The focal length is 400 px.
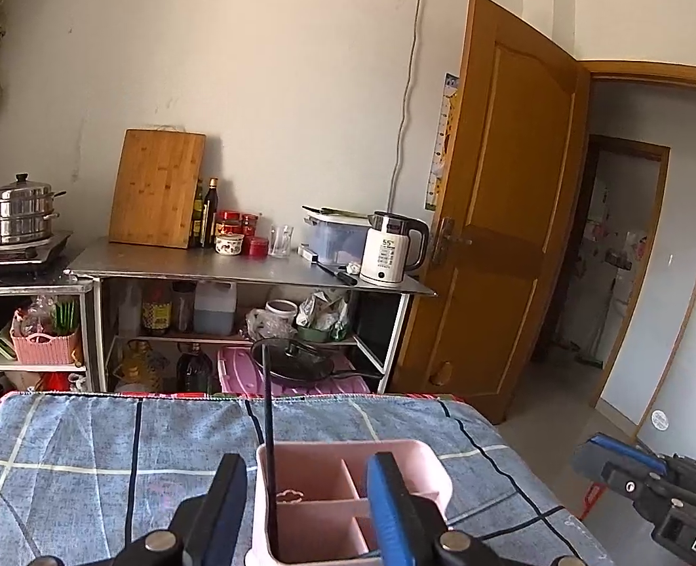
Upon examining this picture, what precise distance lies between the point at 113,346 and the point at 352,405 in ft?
3.62

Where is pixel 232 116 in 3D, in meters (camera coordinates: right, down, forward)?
(-0.423, -0.664, 1.435)

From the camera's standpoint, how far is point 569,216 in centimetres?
175.5

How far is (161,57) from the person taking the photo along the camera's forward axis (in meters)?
1.26

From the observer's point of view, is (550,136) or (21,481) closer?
(21,481)

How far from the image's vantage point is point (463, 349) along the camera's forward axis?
5.692ft

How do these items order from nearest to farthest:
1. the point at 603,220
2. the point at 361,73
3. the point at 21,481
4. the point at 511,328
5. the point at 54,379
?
the point at 21,481, the point at 54,379, the point at 361,73, the point at 511,328, the point at 603,220

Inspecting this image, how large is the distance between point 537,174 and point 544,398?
1653 millimetres

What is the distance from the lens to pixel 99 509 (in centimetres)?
30.2

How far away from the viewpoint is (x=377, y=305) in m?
1.68

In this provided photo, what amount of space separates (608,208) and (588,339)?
1316mm

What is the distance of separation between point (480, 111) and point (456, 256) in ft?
1.93

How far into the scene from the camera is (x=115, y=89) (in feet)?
4.02

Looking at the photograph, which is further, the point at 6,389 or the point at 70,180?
the point at 70,180

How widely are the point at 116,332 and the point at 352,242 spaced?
3.104 ft

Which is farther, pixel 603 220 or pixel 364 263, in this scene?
pixel 603 220

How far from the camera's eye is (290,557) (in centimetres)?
25.6

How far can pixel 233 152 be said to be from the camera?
4.851 ft

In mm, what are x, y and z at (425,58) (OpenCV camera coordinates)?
(377, -1053, 1646)

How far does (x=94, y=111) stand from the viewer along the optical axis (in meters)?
1.21

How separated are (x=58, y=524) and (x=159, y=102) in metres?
1.47

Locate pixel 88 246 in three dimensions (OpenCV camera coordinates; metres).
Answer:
(-0.903, -0.170, 1.220)

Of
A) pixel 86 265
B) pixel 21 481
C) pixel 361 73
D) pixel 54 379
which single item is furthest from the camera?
pixel 361 73
